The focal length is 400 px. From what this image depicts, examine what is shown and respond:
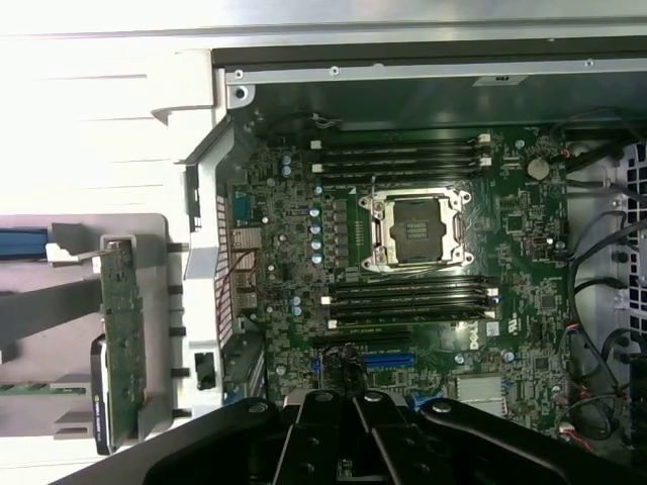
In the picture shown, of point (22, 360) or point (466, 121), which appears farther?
point (22, 360)

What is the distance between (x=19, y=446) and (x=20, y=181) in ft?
0.831

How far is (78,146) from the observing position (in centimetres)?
36.9

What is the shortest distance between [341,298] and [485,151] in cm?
18.2

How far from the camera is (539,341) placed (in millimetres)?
367

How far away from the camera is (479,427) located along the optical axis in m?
0.093

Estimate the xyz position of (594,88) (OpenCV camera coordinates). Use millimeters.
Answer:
(175, -102, 253)

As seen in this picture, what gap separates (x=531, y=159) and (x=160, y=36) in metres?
0.361

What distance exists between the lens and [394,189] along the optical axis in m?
0.358

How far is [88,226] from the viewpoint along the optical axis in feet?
1.208

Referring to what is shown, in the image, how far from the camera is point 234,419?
95mm

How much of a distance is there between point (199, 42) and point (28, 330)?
28.0 cm

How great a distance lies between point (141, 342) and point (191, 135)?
22.2 cm

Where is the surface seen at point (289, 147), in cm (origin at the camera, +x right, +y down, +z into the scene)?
(-2.9, -8.9, 35.5)

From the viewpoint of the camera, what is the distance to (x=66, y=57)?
365 mm

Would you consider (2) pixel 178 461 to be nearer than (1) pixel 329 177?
Yes

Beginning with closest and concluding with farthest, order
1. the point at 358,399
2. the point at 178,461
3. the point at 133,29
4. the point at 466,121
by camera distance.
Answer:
1. the point at 178,461
2. the point at 358,399
3. the point at 466,121
4. the point at 133,29

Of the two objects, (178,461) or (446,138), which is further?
(446,138)

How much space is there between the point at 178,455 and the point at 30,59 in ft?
1.415

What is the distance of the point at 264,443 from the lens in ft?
0.315

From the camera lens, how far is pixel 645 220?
0.306 metres

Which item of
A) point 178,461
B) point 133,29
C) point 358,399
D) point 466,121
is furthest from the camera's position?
point 133,29

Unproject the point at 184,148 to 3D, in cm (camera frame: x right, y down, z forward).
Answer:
(-7.3, -5.2, 20.9)
